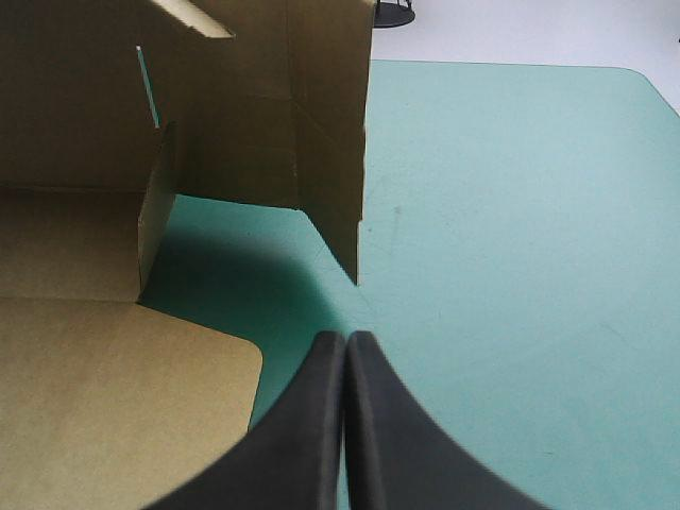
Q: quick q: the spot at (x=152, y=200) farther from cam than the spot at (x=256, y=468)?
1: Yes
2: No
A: 1
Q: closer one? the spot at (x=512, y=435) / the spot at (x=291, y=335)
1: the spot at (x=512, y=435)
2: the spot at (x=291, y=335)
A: 1
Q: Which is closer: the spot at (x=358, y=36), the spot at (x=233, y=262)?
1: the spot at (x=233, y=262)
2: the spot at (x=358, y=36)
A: 2
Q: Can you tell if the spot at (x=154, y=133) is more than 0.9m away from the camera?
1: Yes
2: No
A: 2
